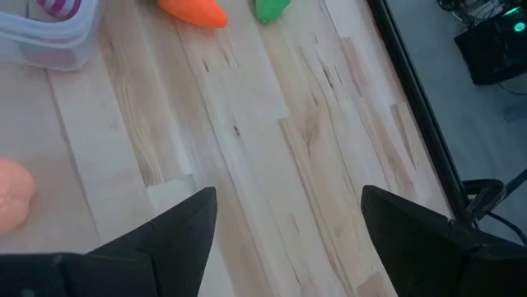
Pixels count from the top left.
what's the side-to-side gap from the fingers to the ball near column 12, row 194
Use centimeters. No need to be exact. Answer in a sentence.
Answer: Lining my fingers up with the ball near column 12, row 194 takes a sideways move of 17 centimeters left.
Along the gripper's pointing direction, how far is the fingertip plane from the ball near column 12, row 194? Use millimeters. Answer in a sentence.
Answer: The axial distance from the jaws to the ball near column 12, row 194 is 54 millimeters.
